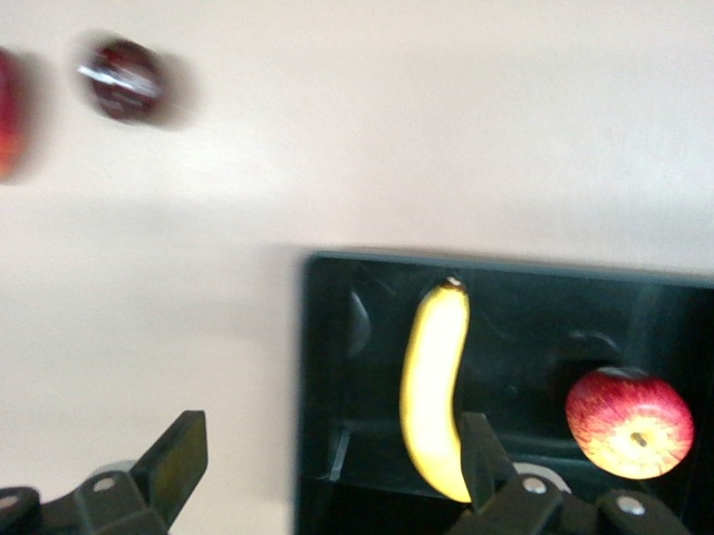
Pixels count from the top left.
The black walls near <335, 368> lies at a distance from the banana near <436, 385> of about 94 millimeters.
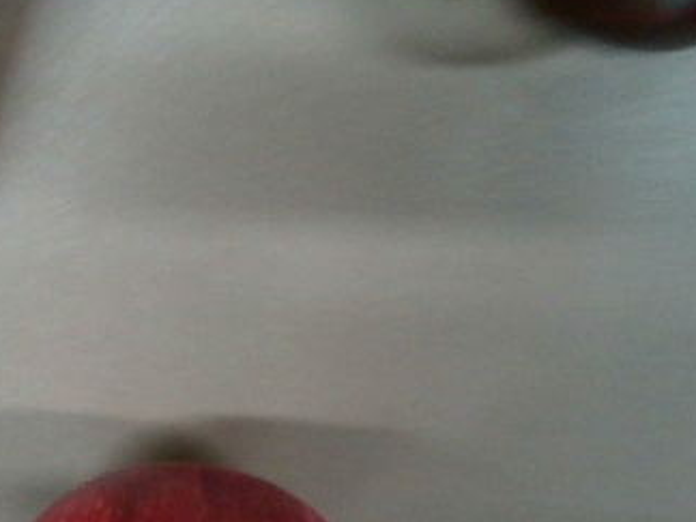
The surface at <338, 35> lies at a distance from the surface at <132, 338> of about 75 millimeters.
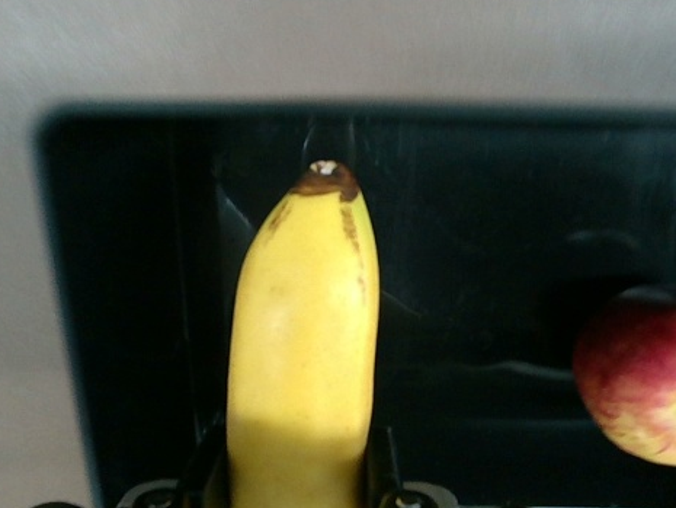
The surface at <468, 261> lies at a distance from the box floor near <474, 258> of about 3 millimeters.
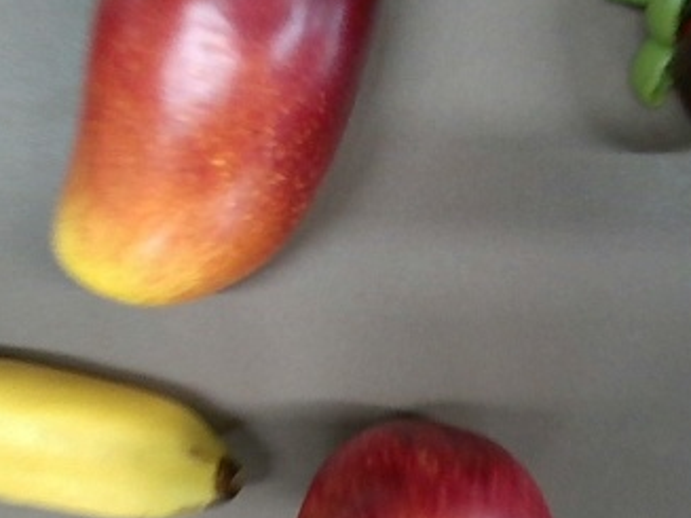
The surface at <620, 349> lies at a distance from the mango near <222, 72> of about 149 millimeters.
